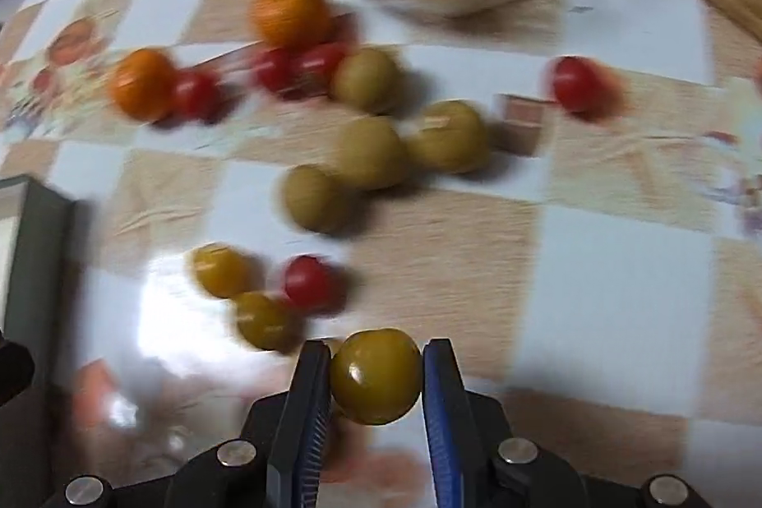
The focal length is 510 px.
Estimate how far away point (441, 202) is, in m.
0.18
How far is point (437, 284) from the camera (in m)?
0.17
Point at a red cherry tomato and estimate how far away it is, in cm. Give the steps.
Location: (310, 283)
Edge pixels: (282, 284), (339, 284)
Size in the image = 339 - 282 = 57 px
True size ≈ 2.0 cm
Depth = focal length * true size / size in the image = 510 * 2.0 / 57 = 17.9 cm
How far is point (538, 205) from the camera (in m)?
0.17
